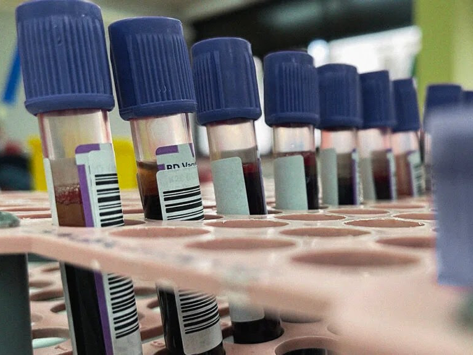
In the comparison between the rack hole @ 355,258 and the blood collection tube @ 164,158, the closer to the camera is the rack hole.
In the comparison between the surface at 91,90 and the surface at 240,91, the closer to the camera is the surface at 91,90.
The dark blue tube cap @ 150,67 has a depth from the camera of 6 inches.
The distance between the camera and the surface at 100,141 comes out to 5 inches.
